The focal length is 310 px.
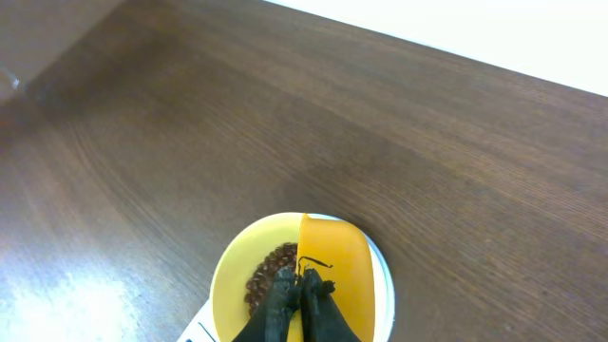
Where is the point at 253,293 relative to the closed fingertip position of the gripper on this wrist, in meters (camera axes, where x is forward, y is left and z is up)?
(0.173, 0.042, -0.072)

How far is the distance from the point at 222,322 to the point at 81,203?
1.165 ft

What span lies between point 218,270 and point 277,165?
16.5 cm

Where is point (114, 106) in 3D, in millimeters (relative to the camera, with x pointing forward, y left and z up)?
(553, 337, 115)

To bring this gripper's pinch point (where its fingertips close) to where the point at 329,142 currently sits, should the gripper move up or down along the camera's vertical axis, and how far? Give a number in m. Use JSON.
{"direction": "up", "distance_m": 0.070}

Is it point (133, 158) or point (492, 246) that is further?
point (133, 158)

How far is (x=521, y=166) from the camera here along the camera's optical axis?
0.977ft

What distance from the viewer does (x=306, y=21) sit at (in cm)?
50.4

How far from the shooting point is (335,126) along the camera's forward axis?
38.6cm

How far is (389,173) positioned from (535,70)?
0.638 feet

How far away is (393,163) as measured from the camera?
340mm

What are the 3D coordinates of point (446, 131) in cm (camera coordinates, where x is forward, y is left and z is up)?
(33.9, -16.0, 4.3)

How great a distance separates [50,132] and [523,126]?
0.75 metres

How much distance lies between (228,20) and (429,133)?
435 millimetres

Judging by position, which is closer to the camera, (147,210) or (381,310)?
(381,310)

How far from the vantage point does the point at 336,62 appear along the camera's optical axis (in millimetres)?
439

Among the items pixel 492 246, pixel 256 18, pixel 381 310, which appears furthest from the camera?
pixel 256 18

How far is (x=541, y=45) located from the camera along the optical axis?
1.014 feet

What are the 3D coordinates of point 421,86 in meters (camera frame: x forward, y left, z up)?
(0.377, -0.147, 0.103)

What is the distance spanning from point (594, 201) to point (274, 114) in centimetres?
35.0

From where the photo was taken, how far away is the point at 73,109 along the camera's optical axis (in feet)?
1.93

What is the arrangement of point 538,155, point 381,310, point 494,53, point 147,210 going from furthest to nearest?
point 147,210 → point 494,53 → point 538,155 → point 381,310

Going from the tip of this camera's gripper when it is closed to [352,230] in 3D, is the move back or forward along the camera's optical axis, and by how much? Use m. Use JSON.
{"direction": "forward", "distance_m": 0.036}

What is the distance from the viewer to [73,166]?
1.661 ft

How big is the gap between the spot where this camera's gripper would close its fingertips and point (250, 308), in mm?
193

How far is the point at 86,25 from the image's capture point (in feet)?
2.37
